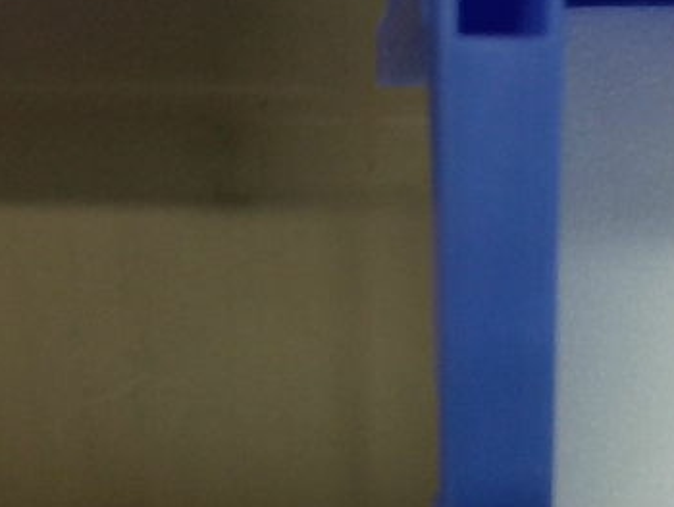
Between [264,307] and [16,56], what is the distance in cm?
12.6

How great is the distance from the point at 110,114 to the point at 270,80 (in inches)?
2.36

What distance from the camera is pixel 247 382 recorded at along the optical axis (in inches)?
13.71

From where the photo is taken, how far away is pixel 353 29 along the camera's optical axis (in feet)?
1.049

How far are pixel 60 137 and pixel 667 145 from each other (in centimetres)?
22.4

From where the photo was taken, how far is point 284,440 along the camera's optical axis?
0.351m

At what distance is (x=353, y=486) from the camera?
0.351 meters

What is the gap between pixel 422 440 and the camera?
0.344m

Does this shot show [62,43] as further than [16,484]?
No

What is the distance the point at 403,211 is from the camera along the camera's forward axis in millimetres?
329

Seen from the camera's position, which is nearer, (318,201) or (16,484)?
(318,201)

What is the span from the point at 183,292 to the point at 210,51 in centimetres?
8.9

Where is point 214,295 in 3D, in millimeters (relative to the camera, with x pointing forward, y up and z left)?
(343, -16, 46)

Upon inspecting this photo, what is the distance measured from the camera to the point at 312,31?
0.321 metres

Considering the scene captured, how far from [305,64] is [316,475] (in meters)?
0.157

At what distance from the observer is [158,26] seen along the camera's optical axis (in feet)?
1.075

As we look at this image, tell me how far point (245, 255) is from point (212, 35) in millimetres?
80

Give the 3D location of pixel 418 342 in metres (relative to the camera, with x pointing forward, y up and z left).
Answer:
(0.337, -0.034, -0.031)

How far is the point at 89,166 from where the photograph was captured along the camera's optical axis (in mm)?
340

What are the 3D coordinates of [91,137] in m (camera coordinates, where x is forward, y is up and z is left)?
(0.338, 0.042, 0.089)
